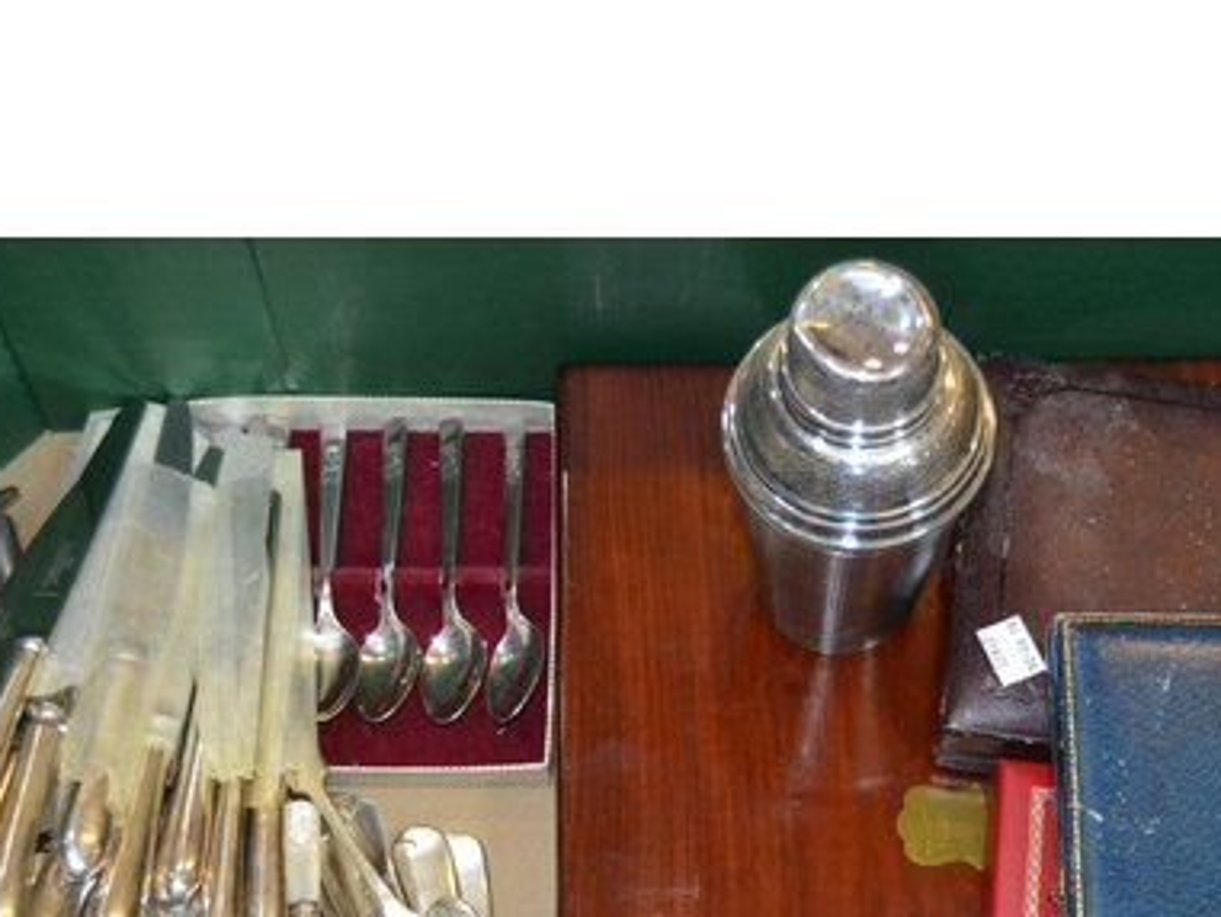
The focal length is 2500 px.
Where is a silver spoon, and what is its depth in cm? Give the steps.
Location: (453, 633)
Endpoints: (450, 719), (453, 418)
Size in pixels = √((453 − 450)² + (719 − 418)²) = 301 px
True size ≈ 11.1 cm
Distance = focal length × true size / size in pixels = 2500 × 11.1 / 301 = 92.2 cm
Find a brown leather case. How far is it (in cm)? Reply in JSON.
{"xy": [1113, 521], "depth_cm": 85.0}
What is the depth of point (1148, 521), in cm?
84.9
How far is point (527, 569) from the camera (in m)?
0.933
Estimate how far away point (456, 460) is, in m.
0.956
